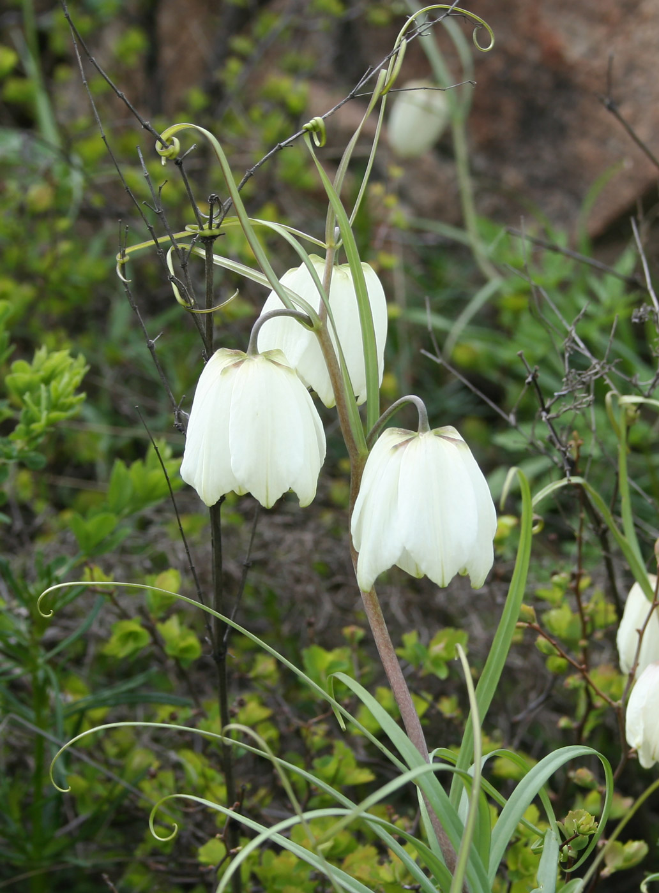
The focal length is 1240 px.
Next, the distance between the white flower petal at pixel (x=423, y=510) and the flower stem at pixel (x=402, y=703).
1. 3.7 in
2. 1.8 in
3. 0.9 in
2
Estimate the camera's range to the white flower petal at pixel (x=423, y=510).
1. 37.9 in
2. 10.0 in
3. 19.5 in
2
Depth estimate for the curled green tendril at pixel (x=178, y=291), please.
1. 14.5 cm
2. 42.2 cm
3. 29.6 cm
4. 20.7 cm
3
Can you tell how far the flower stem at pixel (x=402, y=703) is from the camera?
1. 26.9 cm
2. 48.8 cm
1
